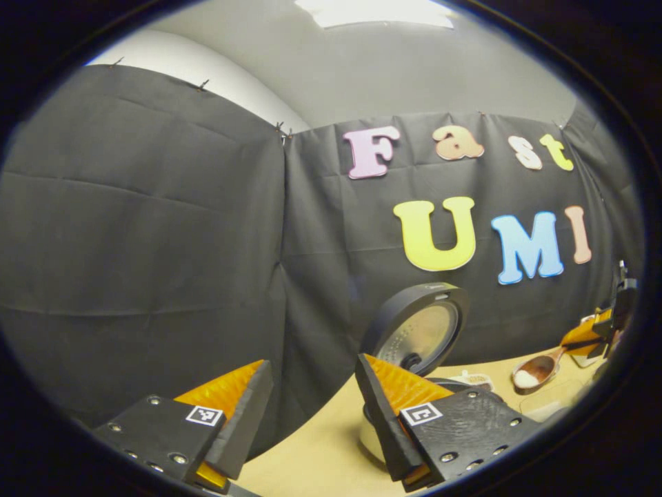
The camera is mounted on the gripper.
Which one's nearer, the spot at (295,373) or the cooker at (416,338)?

the cooker at (416,338)

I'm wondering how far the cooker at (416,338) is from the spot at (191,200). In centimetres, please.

80.7 centimetres

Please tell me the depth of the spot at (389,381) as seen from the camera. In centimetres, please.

10.8 centimetres

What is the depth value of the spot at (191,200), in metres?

0.647 metres

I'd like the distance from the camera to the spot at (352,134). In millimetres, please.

1074 millimetres

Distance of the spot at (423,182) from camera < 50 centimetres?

no

